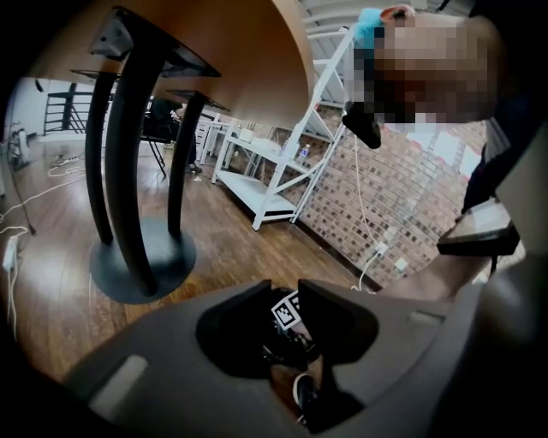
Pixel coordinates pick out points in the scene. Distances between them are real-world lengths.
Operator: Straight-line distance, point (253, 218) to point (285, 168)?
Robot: It comes to 743 millimetres.
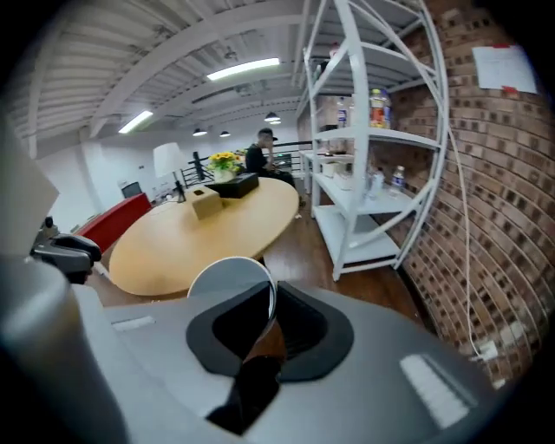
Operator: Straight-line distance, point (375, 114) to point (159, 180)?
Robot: It comes to 5938 millimetres.
